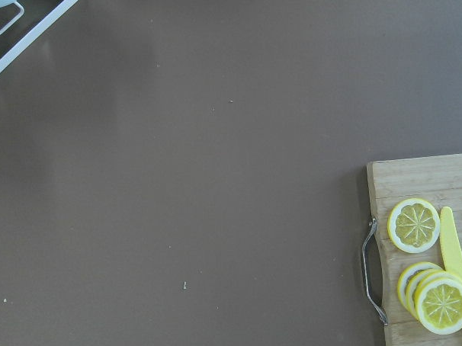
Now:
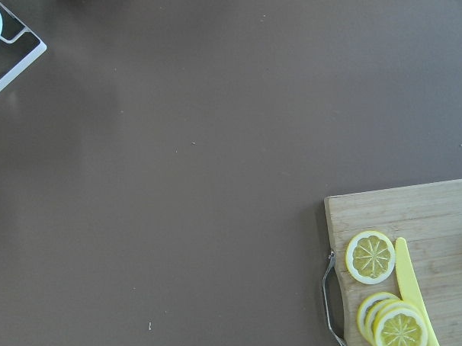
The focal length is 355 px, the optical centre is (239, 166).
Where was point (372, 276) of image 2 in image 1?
[415, 245]
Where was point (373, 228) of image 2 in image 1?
[418, 195]
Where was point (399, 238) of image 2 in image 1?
[444, 208]
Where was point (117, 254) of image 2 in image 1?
[152, 213]
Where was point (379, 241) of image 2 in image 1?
[424, 210]
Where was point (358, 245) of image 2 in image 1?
[402, 213]
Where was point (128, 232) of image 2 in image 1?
[163, 190]
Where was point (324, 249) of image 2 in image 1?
[364, 216]
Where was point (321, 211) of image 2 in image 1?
[362, 176]
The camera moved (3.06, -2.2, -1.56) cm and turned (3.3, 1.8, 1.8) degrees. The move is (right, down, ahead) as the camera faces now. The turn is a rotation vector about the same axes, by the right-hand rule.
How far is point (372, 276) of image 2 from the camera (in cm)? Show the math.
Match in image 1: (415, 245)
Lens distortion: small
With the camera's turn undone = (415, 245) rotated by (-3.3, -1.8, -1.8) degrees = (406, 260)
Shift in x = 406 − 372 = 34 px
Pixels from centre = 406 − 239 = 167 px
Depth = (focal length × move right − pixels from centre × move ahead) ÷ shift = (355 × 3.06 − 167 × (-1.56)) ÷ 34 = (1086.3 − (-260.52)) ÷ 34 = 1346.82 ÷ 34 = 39.6 cm
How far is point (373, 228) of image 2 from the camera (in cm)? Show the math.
Match in image 1: (418, 195)
Lens distortion: small
With the camera's turn undone = (418, 195) rotated by (-3.3, -1.8, -1.8) degrees = (406, 210)
Shift in x = 406 − 373 = 33 px
Pixels from centre = 406 − 239 = 167 px
Depth = (focal length × move right − pixels from centre × move ahead) ÷ shift = (355 × 3.06 − 167 × (-1.56)) ÷ 33 = (1086.3 − (-260.52)) ÷ 33 = 1346.82 ÷ 33 = 40.8 cm
